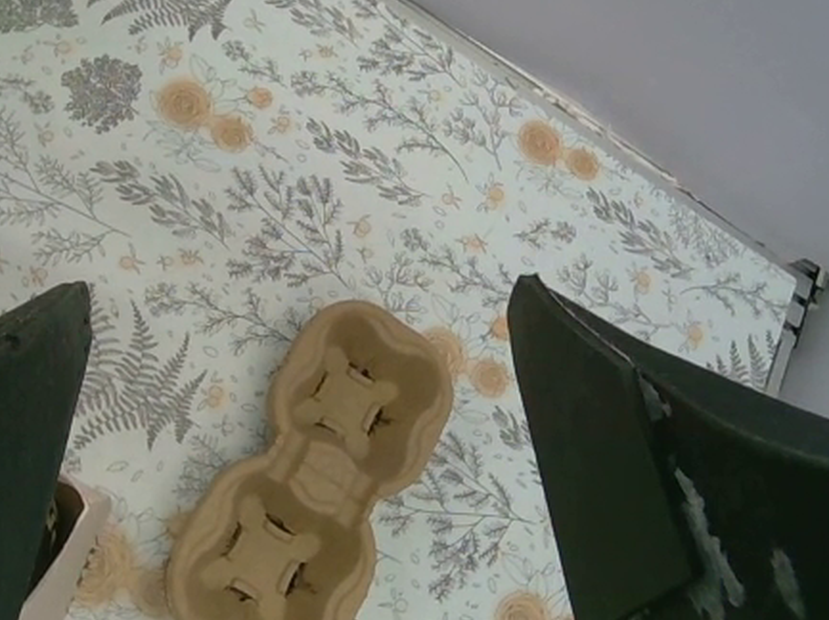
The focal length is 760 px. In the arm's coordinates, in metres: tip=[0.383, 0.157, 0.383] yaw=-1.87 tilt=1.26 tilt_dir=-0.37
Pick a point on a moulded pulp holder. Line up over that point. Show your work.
Moulded pulp holder: at (270, 573)
Where the gripper would land: (181, 441)
Offset right in the image ≈ 0.056 m
Offset up in the image ≈ -0.077 m
Image right, in the arm's axes = (cos(yaw), sin(yaw)) = (cos(-1.87), sin(-1.87)) = (-0.295, -0.956)
Image up, in the arm's axes = (-sin(yaw), cos(yaw)) = (0.956, -0.295)
Move = offset right × image right + offset up × image up = 0.056 × (-0.295, -0.956) + (-0.077) × (0.956, -0.295) = (-0.090, -0.031) m
Goal = tip + move = (0.383, 0.157) + (-0.090, -0.031) = (0.293, 0.126) m
Length of the move = √((-0.090)² + (-0.031)²) = 0.095 m
Lined up before the move (within 0.02 m)? 0.095 ≥ 0.02, so no
